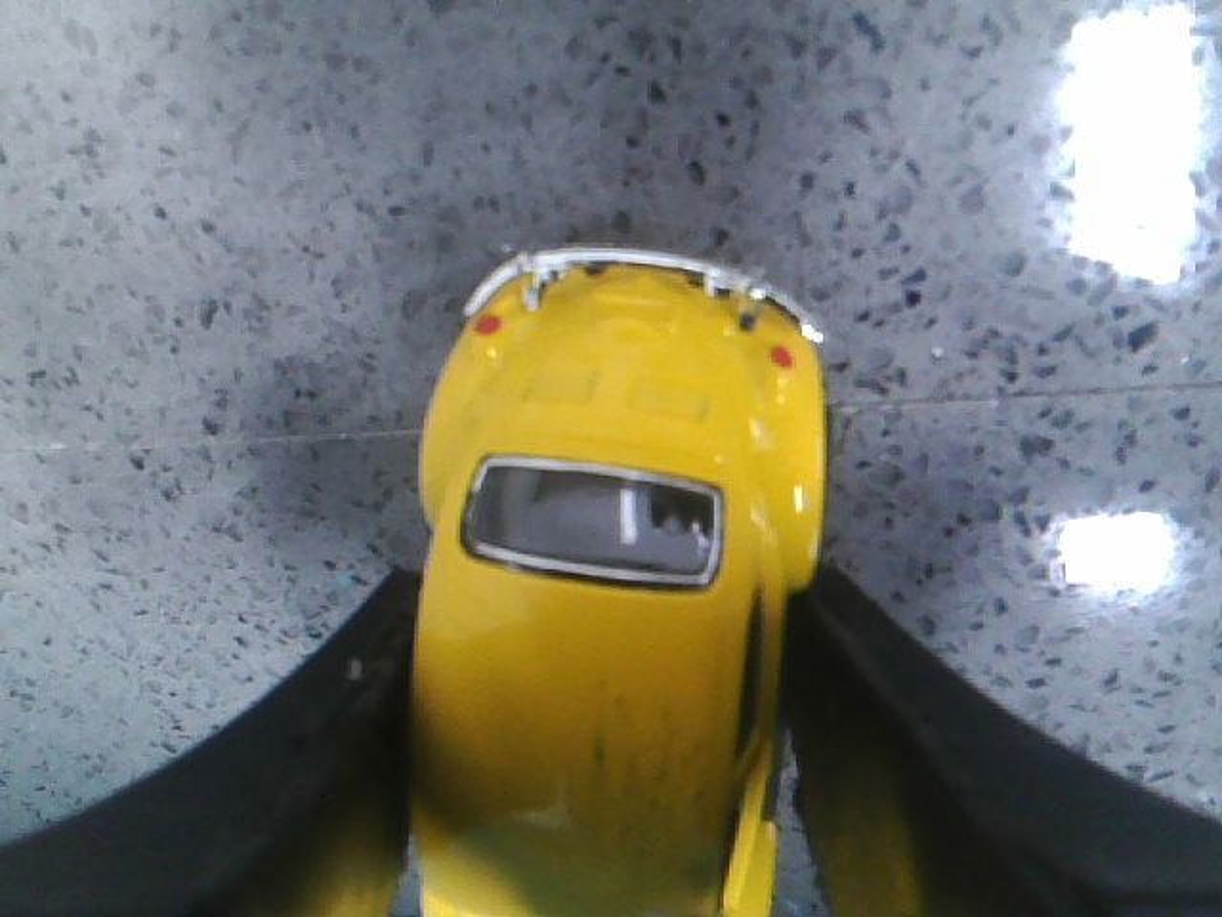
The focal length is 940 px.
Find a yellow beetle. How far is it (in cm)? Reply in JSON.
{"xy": [625, 440], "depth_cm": 9.3}
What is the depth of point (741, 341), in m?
0.105
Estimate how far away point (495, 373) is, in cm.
10.4
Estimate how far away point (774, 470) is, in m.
0.100
